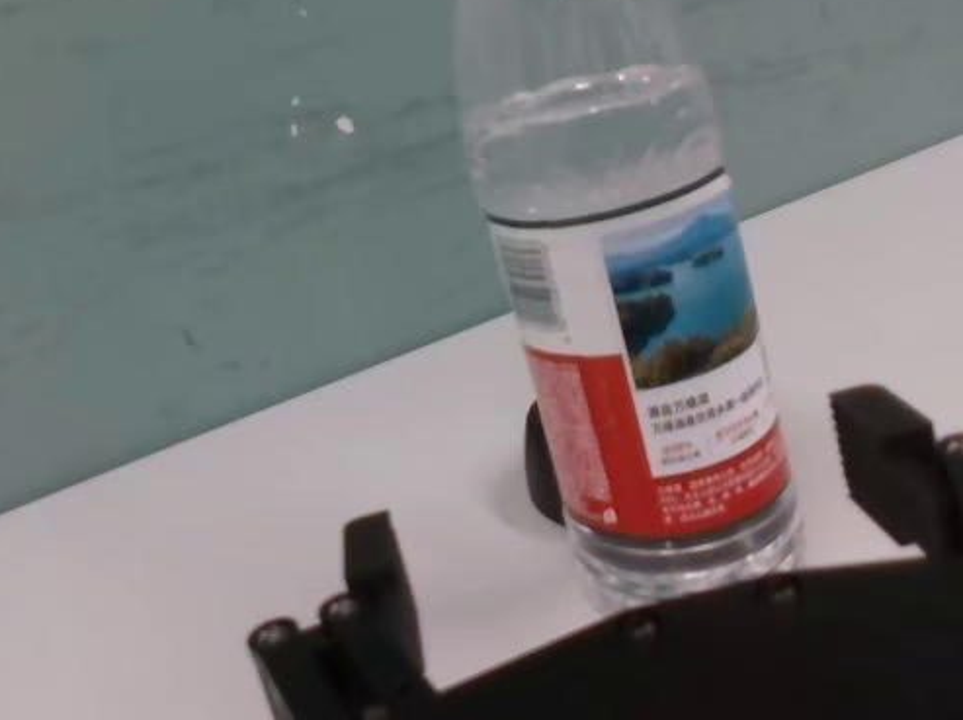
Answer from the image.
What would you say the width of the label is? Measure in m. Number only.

0.059

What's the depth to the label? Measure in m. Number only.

0.288

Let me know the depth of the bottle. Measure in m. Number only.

0.279

